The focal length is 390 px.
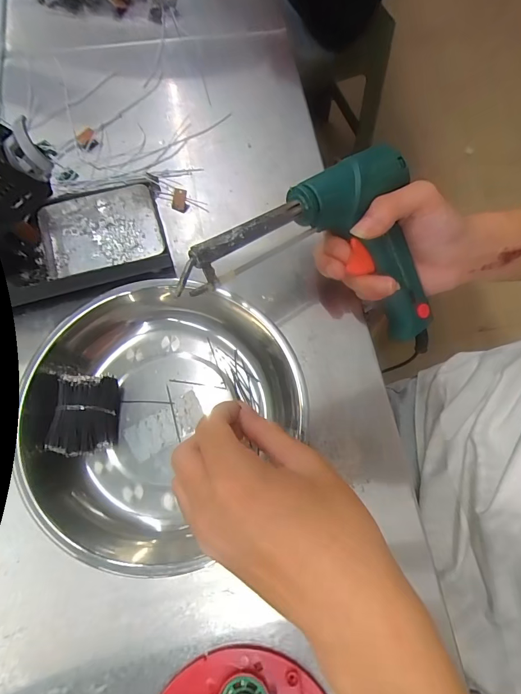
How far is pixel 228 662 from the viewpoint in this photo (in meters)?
0.241

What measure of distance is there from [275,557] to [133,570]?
0.107 metres

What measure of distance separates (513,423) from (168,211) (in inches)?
14.32

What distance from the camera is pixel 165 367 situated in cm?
30.0

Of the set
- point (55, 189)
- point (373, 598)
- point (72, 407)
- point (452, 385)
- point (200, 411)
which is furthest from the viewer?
point (452, 385)

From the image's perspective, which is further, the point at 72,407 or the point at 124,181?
the point at 124,181

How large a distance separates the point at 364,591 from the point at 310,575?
0.077ft

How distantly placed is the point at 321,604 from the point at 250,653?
11.8 centimetres

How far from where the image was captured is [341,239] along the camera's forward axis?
283mm

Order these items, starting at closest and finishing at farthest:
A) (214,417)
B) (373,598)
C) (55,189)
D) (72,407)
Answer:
(373,598) < (214,417) < (72,407) < (55,189)

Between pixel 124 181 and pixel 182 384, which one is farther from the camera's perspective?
pixel 124 181

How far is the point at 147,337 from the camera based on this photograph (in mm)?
306

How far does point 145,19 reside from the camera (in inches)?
16.72

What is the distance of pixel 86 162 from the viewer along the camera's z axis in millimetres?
358

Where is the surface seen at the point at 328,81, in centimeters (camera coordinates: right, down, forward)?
(15.1, -59.6, 86.3)

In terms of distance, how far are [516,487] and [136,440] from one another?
0.934ft

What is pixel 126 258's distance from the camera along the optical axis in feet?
1.039

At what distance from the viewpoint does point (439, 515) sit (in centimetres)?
34.4

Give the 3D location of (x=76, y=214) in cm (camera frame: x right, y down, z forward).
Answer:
(-15.6, -11.2, 32.6)

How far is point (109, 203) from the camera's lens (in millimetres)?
331

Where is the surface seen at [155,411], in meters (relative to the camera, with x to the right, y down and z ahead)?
(-0.079, 0.048, 0.290)

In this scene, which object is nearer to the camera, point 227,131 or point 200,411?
point 200,411

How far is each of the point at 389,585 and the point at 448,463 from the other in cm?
21.9
